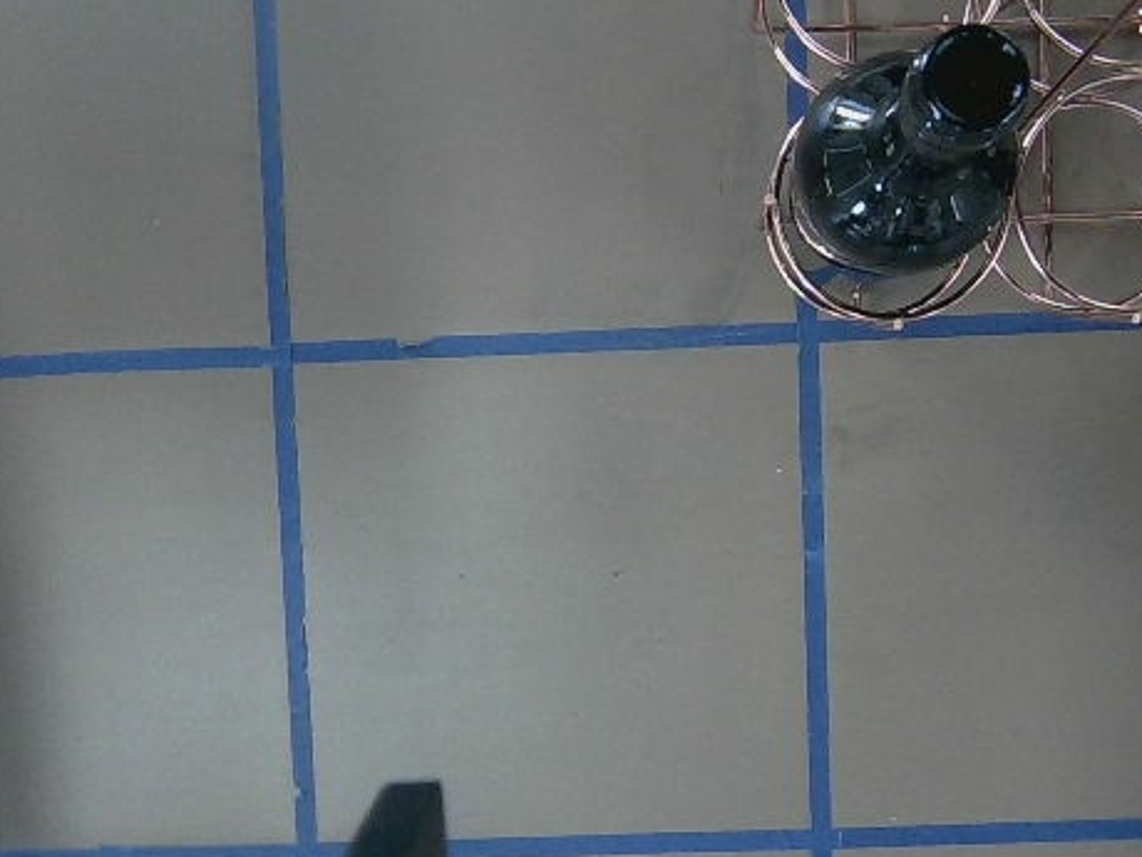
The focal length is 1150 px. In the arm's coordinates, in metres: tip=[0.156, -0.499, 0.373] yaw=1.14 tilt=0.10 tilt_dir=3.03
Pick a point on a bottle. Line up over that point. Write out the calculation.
Bottle: at (914, 103)
Going straight down, the gripper lands at: (757, 500)
Offset right in the picture ≈ 0.037 m
Offset up in the picture ≈ 0.124 m
Picture right, in the arm's axes = (cos(yaw), sin(yaw)) = (cos(1.14), sin(1.14)) = (0.418, 0.909)
Picture up, in the arm's axes = (-sin(yaw), cos(yaw)) = (-0.909, 0.418)
Move = offset right × picture right + offset up × picture up = 0.037 × (0.418, 0.909) + 0.124 × (-0.909, 0.418) = (-0.097, 0.085) m
Goal = tip + move = (0.156, -0.499) + (-0.097, 0.085) = (0.059, -0.414) m
Length of the move = √((-0.097)² + 0.085²) = 0.129 m
Already lined up (within 0.02 m)? 0.129 ≥ 0.02, so no
